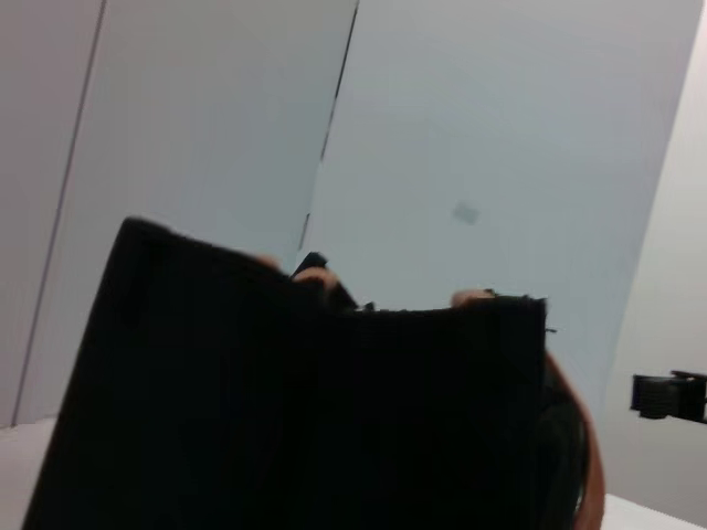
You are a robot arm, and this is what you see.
Question: Is the camera more than 100 centimeters away from pixel (599, 67)?
Answer: no

Question: Can you tell if pixel (618, 424) is more than 400 centimeters away from the camera?
Answer: no

Question: I need the actual distance from pixel (382, 282) to pixel (446, 181), not the on-screen one. [cm] Leave out the unit.
Answer: 15.1

Question: Tell me how far it is between pixel (589, 231) and pixel (599, 67). [cm] Leave out the unit.
Answer: 19.4

